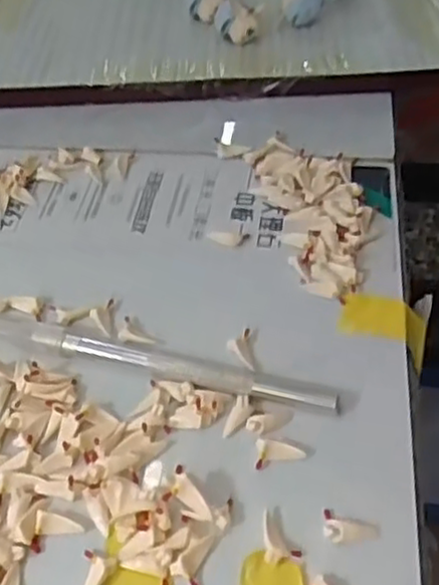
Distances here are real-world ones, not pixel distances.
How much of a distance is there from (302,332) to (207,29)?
9.15 inches

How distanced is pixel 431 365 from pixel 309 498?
0.93 meters

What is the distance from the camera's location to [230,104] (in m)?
0.38

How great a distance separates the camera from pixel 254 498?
0.765 ft

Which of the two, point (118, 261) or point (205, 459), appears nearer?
point (205, 459)

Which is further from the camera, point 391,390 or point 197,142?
point 197,142

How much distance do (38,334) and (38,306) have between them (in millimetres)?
21

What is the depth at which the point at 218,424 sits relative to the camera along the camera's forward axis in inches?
9.86

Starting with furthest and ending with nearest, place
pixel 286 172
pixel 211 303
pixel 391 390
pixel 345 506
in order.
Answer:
pixel 286 172
pixel 211 303
pixel 391 390
pixel 345 506

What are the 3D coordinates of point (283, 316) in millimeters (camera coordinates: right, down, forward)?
(25, 9, 283)

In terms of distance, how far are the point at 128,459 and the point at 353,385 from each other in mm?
84

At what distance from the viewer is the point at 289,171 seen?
0.33 m

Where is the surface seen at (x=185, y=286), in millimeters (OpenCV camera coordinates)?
(-14, -2, 297)

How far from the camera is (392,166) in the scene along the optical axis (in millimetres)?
343

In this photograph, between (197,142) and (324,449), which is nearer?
(324,449)

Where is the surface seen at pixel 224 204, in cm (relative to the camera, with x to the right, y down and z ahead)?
(0.2, -4.1, 32.9)

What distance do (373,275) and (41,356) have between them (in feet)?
0.45

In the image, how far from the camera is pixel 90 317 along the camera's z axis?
0.932 ft

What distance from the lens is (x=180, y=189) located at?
33.9 cm

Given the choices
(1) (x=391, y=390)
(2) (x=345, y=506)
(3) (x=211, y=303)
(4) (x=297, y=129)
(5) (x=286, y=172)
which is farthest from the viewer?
(4) (x=297, y=129)

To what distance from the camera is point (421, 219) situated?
1271 mm

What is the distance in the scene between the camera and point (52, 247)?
0.32 meters

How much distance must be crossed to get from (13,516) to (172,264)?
121 millimetres
